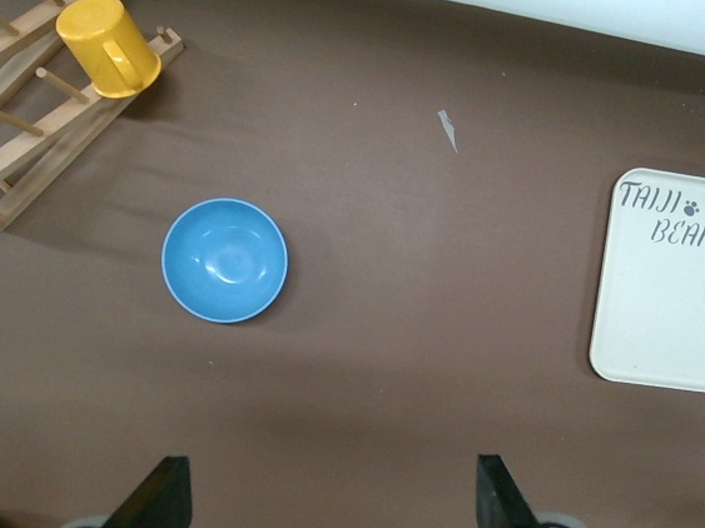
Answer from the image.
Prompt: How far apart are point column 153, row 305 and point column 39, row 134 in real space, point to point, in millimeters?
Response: 215

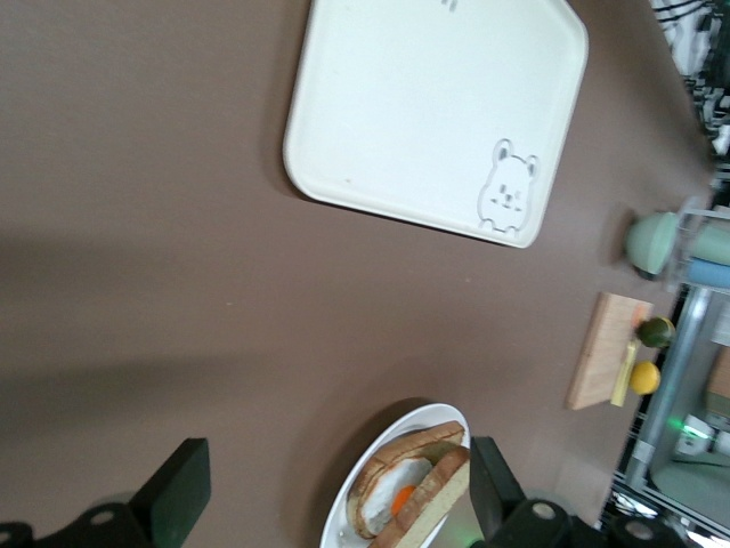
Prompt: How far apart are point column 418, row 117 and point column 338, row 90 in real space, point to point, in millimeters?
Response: 89

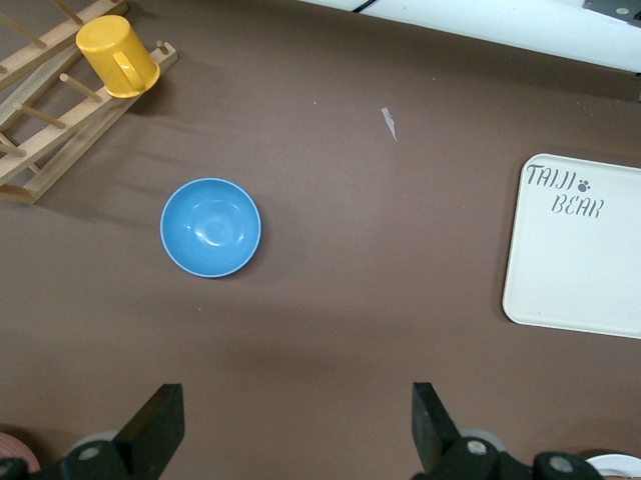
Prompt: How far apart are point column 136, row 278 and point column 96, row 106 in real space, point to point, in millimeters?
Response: 244

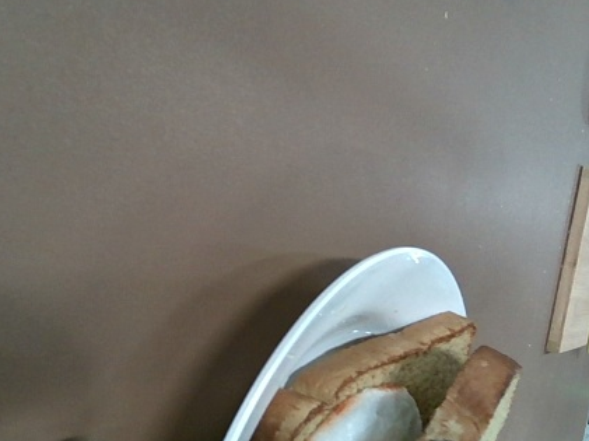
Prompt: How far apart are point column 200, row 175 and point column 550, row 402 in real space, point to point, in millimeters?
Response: 759

